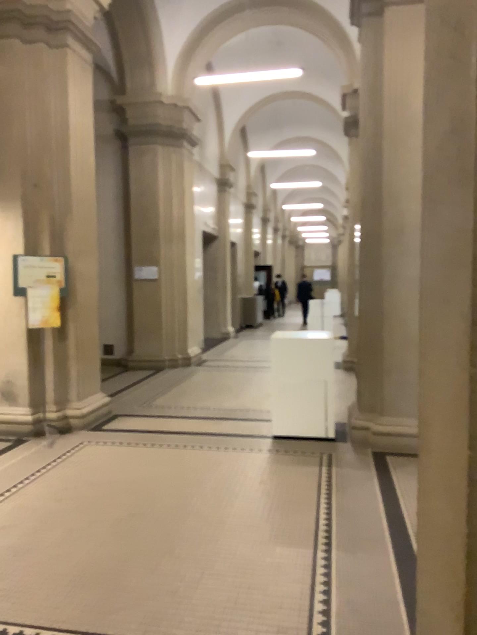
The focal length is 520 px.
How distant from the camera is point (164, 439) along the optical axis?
4.93 metres

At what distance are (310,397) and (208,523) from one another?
78.8 inches

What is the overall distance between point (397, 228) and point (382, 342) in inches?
41.1

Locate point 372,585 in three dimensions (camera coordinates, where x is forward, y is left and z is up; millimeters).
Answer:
(2582, -671, -1366)

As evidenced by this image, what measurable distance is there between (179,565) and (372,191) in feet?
11.7

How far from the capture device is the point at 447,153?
104 centimetres

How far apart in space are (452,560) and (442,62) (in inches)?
39.9

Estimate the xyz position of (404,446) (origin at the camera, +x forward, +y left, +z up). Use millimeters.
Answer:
(4484, -1443, -1173)

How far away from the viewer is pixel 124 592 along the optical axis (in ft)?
8.41

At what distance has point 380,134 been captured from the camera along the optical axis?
15.9 feet

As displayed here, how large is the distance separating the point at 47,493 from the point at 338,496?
206 centimetres

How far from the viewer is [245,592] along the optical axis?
8.34 feet

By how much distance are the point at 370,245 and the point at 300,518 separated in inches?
103

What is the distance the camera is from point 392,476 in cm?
404

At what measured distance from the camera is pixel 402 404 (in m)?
4.67

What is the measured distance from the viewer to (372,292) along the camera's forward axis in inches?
191

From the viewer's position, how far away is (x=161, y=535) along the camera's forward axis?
310cm

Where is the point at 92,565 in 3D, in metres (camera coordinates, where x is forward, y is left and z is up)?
(2.80, 0.78, -1.37)
